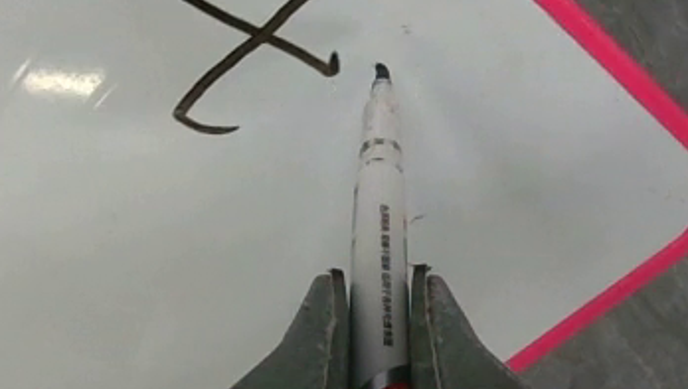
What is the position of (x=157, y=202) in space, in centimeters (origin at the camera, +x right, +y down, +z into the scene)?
(-5.0, 0.2, 23.6)

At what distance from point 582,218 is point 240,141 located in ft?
0.309

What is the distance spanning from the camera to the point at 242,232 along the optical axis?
23.9 centimetres

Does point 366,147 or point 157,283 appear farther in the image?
point 157,283

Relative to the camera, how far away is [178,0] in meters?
0.204

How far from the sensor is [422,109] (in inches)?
8.50

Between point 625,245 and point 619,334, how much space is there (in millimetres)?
257

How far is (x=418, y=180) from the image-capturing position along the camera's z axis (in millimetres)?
227

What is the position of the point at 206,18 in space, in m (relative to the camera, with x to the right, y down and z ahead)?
(-0.032, -0.042, 0.206)

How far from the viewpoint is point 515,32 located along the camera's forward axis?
203 mm

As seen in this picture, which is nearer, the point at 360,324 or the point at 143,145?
the point at 360,324

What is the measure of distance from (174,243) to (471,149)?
0.286 ft

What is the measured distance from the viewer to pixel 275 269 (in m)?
0.246

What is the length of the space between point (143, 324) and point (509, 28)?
0.139m

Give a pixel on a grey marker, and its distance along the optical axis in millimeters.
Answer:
(378, 204), 154 millimeters

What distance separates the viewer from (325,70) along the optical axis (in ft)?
0.694

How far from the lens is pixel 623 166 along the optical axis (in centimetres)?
22.1

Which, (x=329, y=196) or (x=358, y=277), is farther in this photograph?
(x=329, y=196)
